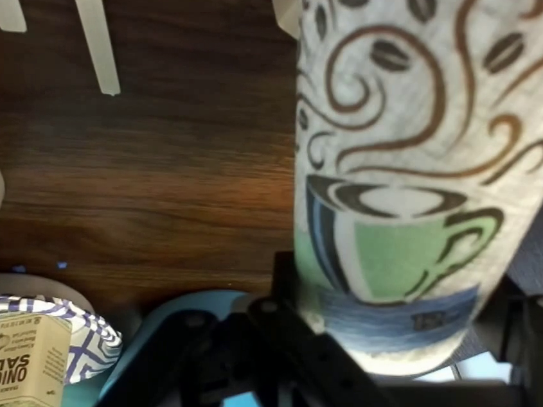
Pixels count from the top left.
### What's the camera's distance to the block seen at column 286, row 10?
19 centimeters

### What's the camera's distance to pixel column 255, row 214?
32 centimeters

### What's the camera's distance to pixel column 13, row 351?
33 centimeters

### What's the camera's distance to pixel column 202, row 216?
32 centimeters

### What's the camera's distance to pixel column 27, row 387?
32 centimeters

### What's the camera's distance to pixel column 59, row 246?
32 centimeters

